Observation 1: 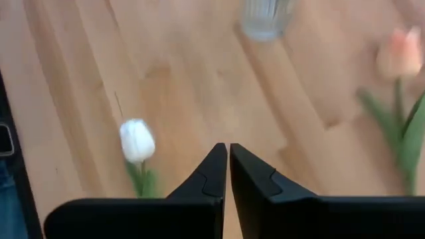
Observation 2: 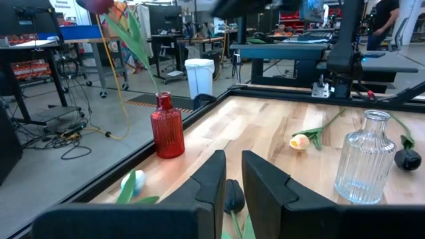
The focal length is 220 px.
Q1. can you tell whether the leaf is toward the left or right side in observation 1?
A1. Right

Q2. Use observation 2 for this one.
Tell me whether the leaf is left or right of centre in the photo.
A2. Left

